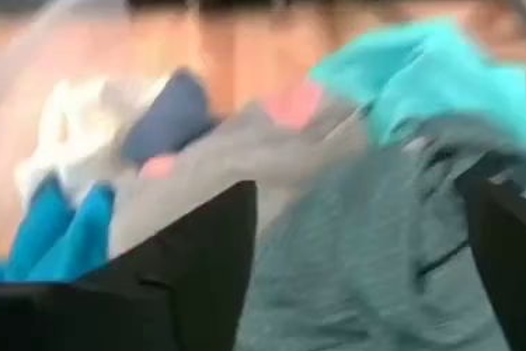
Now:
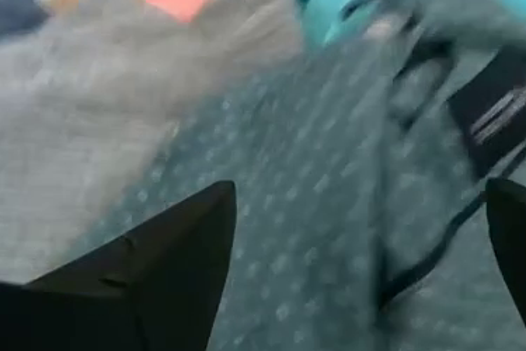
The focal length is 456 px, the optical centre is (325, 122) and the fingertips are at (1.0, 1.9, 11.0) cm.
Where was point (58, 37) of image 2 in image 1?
[233, 140]
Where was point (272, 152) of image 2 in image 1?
[354, 209]
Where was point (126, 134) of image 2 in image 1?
[273, 195]
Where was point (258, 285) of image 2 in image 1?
[349, 281]
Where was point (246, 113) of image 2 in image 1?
[338, 187]
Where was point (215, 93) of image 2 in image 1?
[319, 174]
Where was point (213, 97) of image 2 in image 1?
[318, 177]
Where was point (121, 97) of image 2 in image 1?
[268, 174]
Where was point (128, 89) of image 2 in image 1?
[271, 169]
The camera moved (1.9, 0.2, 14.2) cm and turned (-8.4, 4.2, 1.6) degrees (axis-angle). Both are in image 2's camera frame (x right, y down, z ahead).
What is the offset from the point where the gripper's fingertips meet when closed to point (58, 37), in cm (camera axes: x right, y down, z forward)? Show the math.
Match in image 1: (233, 140)
Lens distortion: small
Without the rotation = (233, 140) rotated by (8.4, -4.2, -1.6) degrees = (197, 76)
Parallax in x = 197 - 58 = 139 px
Pixels from centre = 197 - 325 = -128 px
Depth = (focal length * move right - pixels from centre * move ahead) / parallax = (456 * 1.9 - (-128) * 14.2) / 139 = (866.4 - (-1817.6)) / 139 = 2684 / 139 = 19.3 cm
Right of the camera ≈ -11.4 cm
Down from the camera ≈ -3.7 cm
Offset = (right, down, depth) - fingertips = (-11.4, -3.7, 19.3) - (1.0, 1.9, 11.0) = (-12.4, -5.6, 8.3) cm
Would closing now pinch that exact spot? no
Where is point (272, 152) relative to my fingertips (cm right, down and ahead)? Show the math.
Match in image 1: (354, 209)
Lens distortion: small
Without the rotation = (354, 209) rotated by (8.4, -4.2, -1.6) degrees = (322, 141)
Parallax in x = 322 - 272 = 50 px
Pixels from centre = 322 - 325 = -3 px
Depth = (focal length * move right - pixels from centre * move ahead) / parallax = (456 * 1.9 - (-3) * 14.2) / 50 = (866.4 - (-42.6)) / 50 = 909 / 50 = 18.2 cm
Right of the camera = (x - centre x) * depth / focal length = (272 - 325) * 18.2 / 456 = -2.1 cm
Down from the camera = (y - centre y) * depth / focal length = (152 - 122) * 18.2 / 456 = 1.2 cm
Offset = (right, down, depth) - fingertips = (-2.1, 1.2, 18.2) - (1.0, 1.9, 11.0) = (-3.1, -0.7, 7.2) cm
Would closing now pinch that exact spot? no
